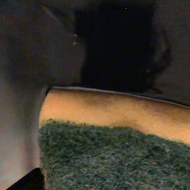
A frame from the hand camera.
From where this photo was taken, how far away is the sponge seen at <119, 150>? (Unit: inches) That's 2.6 inches.
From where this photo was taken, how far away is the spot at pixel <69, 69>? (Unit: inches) That's 3.4 inches.
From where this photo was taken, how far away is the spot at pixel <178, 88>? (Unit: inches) That's 3.3 inches.
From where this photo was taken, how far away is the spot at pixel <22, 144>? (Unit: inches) That's 3.8 inches.
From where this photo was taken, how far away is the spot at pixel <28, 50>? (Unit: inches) That's 3.3 inches.
